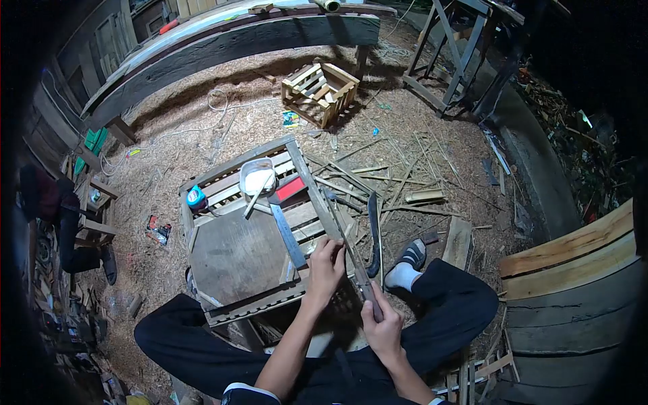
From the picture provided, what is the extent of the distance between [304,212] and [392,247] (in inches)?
20.51

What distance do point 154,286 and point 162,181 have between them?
595mm

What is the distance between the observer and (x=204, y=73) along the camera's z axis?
3.444 ft

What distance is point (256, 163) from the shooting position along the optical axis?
53.5 centimetres

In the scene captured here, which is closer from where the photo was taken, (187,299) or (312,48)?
(187,299)

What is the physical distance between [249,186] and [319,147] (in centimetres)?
57.7

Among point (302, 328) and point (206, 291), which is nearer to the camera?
point (302, 328)

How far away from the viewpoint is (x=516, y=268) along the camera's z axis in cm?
72.2

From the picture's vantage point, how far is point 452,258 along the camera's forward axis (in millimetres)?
805

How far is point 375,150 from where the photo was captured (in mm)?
1023

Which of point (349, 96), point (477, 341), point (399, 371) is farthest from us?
point (349, 96)

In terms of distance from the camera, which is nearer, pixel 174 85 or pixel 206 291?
pixel 206 291

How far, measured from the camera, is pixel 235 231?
1.479 ft

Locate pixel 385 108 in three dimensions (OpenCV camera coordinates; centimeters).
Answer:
(33.4, -61.9, 115.6)

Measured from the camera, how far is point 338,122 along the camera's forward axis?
1083 millimetres

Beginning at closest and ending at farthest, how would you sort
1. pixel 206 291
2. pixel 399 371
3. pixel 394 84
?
1. pixel 399 371
2. pixel 206 291
3. pixel 394 84

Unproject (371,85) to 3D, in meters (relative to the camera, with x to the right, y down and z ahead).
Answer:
(0.270, -0.834, 1.212)

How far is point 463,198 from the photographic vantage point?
96.7 cm

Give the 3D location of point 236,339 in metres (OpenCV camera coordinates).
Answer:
(-0.410, 0.565, 0.699)

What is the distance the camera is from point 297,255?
46.5cm

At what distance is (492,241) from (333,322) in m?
0.94

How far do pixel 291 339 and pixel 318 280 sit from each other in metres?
0.13

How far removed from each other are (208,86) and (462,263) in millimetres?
1831
